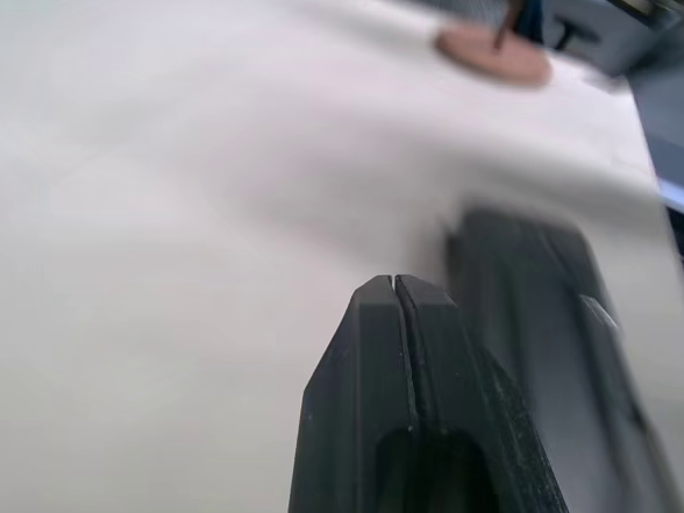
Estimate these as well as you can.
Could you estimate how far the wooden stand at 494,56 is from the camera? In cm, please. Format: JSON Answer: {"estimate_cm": 49.9}
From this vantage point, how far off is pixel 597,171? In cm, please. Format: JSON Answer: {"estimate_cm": 38.7}
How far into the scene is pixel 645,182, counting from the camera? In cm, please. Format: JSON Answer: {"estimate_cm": 39.9}
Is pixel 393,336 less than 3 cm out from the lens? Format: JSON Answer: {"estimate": false}
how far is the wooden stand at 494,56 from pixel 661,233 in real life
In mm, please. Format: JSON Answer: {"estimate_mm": 267}
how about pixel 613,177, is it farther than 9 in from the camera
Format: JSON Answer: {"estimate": true}
